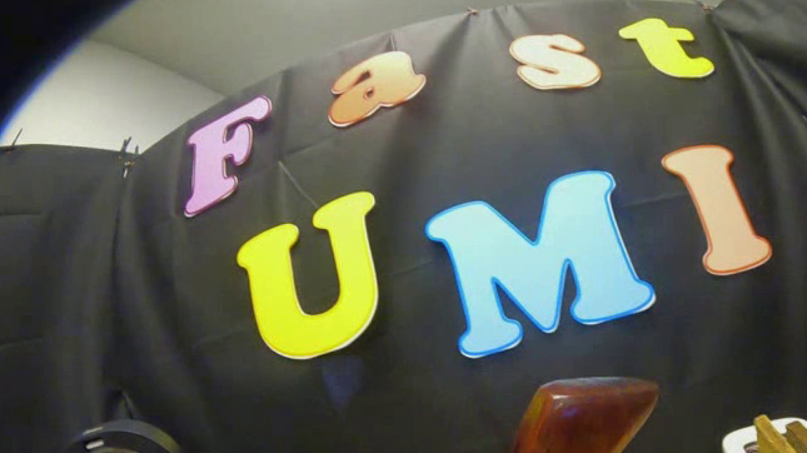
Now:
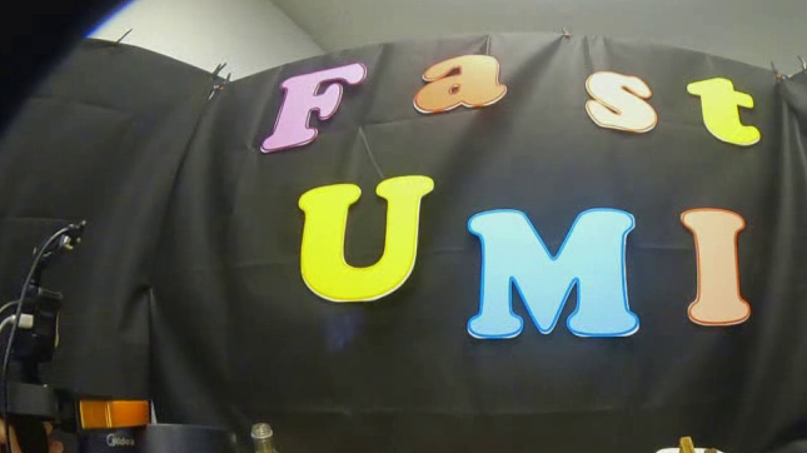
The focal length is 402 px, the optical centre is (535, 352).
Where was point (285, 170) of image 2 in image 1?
[215, 229]
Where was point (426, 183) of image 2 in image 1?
[365, 199]
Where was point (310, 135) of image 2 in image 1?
[231, 185]
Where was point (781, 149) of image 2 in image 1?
[738, 75]
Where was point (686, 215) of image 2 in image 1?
[667, 160]
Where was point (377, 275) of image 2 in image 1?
[342, 317]
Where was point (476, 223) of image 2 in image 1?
[434, 228]
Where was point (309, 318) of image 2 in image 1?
[286, 382]
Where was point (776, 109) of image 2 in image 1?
[717, 38]
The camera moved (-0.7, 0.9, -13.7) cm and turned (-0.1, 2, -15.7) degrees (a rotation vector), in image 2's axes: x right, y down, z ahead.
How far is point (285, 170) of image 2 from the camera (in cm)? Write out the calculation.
Same point in image 1: (215, 229)
Lens distortion: too large to triangulate
Estimated depth ≈ 78.1 cm
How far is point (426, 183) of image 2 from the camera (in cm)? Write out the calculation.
Same point in image 1: (365, 199)
Lens distortion: too large to triangulate
Estimated depth ≈ 80.1 cm
